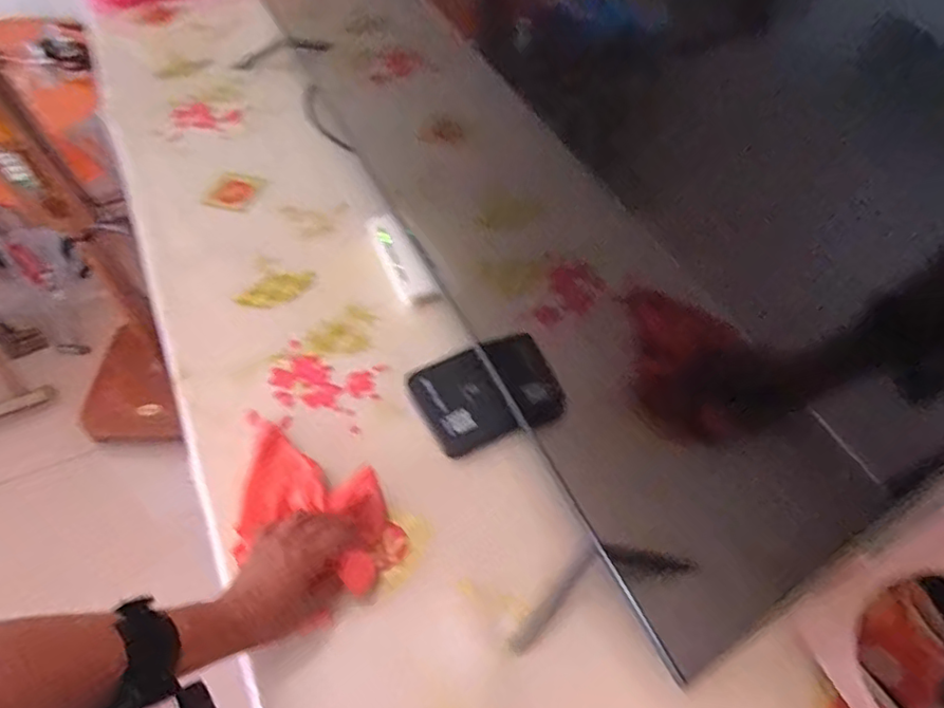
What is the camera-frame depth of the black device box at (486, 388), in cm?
66.2
